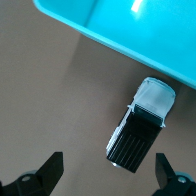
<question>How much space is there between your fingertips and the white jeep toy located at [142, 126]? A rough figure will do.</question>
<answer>2 inches</answer>
